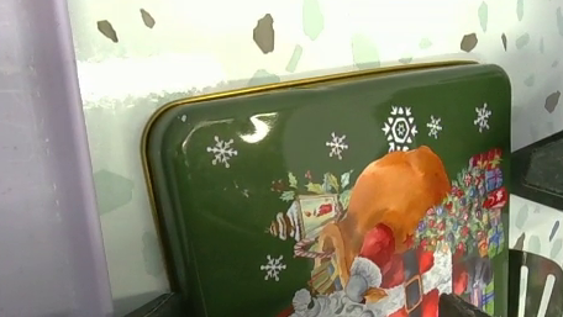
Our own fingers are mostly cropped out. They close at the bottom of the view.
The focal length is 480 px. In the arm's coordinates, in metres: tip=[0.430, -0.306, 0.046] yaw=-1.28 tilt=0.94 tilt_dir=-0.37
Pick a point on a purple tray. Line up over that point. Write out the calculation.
Purple tray: at (21, 267)
Spot straight below the gripper: (282, 292)
Error right in the image ≈ -0.071 m
Error up in the image ≈ 0.017 m
Image right, in the arm's axes = (cos(yaw), sin(yaw)) = (cos(-1.28), sin(-1.28)) = (0.287, -0.958)
Image up, in the arm's axes = (-sin(yaw), cos(yaw)) = (0.958, 0.287)
Move = error right × image right + error up × image up = -0.071 × (0.287, -0.958) + 0.017 × (0.958, 0.287) = (-0.004, 0.073) m
New position = tip + move = (0.430, -0.306) + (-0.004, 0.073) = (0.426, -0.233) m
Distance to move = √((-0.004)² + 0.073²) = 0.073 m
Lined up to begin with (within 0.02 m)? 0.073 ≥ 0.02, so no
